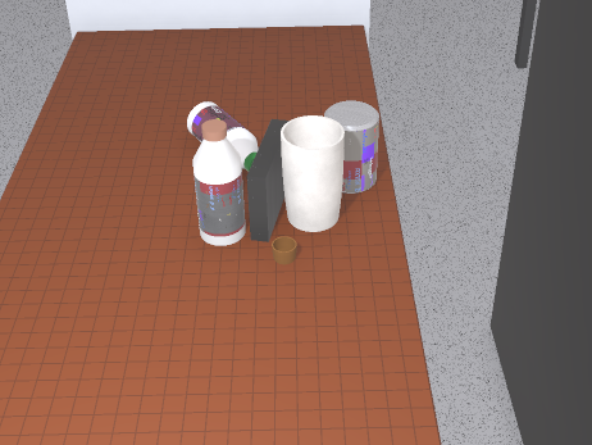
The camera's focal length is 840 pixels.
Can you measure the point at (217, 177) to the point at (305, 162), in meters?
0.109 m

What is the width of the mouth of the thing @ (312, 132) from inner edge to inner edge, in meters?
0.073 m

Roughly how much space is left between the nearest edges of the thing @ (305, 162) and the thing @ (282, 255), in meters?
0.039 m

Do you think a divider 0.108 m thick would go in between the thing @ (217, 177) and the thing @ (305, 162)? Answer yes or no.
no

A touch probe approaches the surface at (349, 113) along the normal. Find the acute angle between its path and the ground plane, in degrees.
90 deg

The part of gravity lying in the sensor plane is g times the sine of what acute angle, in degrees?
51 deg

